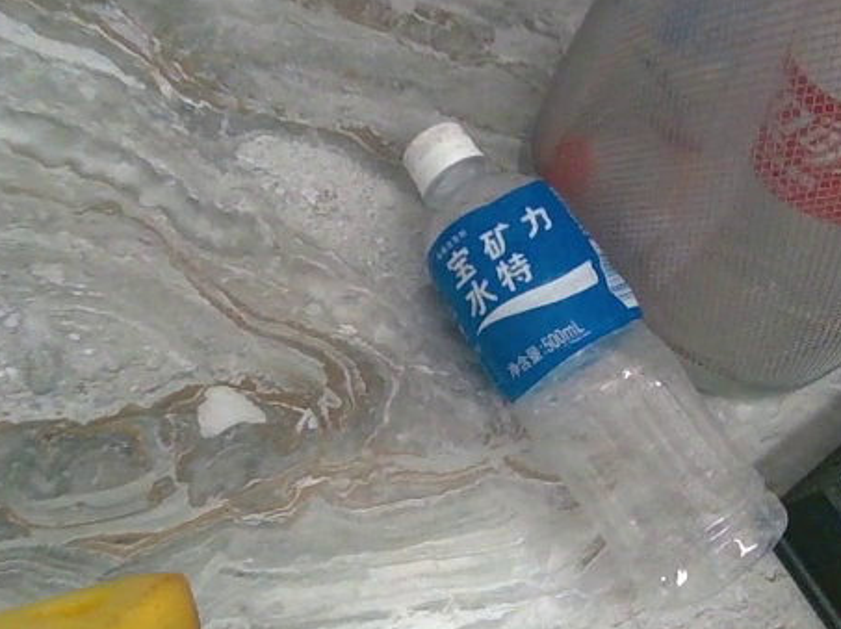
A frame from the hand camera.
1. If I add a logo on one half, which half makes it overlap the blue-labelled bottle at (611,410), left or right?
right
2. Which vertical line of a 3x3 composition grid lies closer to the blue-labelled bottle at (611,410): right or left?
right
